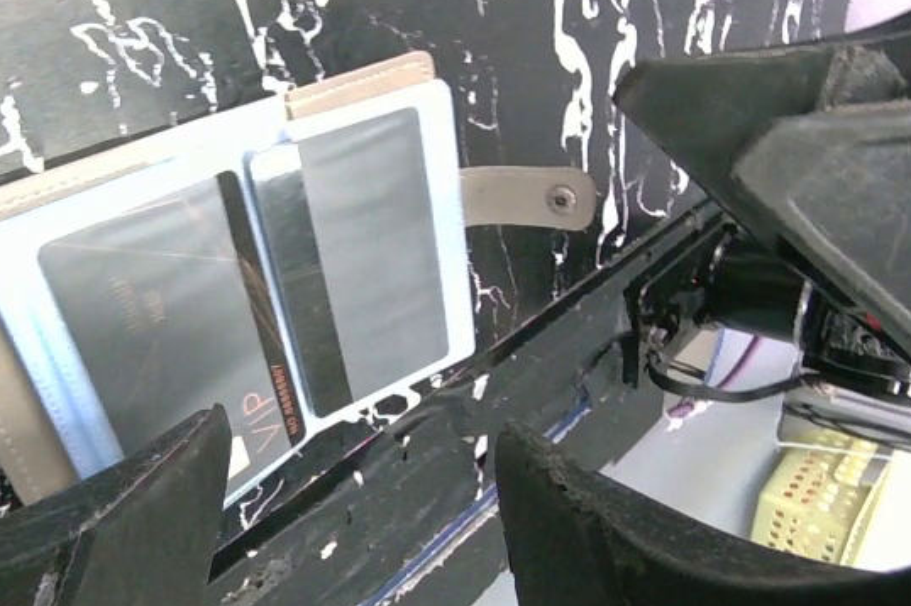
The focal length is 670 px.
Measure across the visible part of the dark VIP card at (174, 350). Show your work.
Physical size ≈ 5.1 cm
Endpoints: (94, 382), (273, 311)
Size in pixels = √((273 − 94)² + (382 − 311)²) = 193 px
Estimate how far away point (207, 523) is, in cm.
13.4
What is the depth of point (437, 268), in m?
0.218
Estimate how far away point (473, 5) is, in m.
0.224
